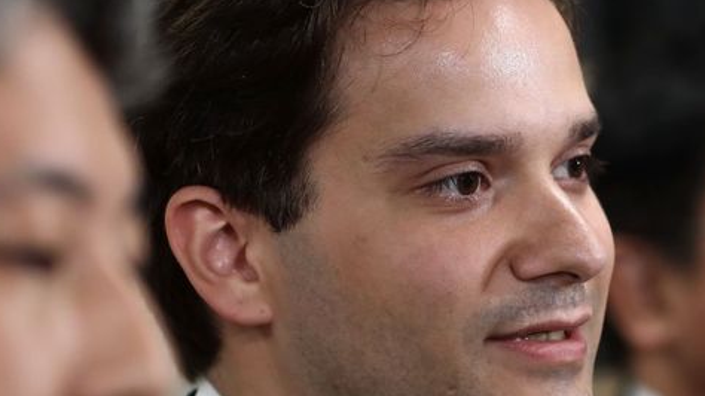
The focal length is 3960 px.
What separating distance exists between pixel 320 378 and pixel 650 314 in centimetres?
192

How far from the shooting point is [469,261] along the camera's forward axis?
8.27ft

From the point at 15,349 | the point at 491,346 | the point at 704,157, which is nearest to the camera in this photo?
the point at 15,349

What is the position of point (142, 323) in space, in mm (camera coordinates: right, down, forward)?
(-85, 51, 1610)

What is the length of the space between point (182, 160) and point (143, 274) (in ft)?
0.49

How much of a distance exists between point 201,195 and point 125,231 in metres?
0.96

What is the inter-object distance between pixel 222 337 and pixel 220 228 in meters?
0.08

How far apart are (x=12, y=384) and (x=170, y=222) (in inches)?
45.2

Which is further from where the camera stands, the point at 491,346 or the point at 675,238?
the point at 675,238

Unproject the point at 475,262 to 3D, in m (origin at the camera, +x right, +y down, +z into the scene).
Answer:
(0.08, 0.04, 2.52)

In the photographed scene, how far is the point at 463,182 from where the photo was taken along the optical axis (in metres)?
2.57

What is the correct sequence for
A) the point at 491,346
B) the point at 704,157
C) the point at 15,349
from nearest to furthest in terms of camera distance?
the point at 15,349
the point at 491,346
the point at 704,157

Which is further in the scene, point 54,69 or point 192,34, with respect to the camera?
point 192,34

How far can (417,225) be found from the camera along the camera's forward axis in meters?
2.53

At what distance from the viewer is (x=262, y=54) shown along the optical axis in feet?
8.54

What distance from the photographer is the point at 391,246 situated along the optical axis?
2535 mm

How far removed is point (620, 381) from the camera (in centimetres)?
542

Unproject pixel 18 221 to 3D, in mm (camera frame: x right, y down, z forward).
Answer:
(-129, 9, 1532)

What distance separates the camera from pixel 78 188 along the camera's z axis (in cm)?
158

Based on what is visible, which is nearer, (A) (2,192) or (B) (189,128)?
(A) (2,192)

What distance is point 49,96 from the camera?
5.23 ft

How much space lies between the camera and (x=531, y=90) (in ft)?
8.48

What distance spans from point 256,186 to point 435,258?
0.50 ft
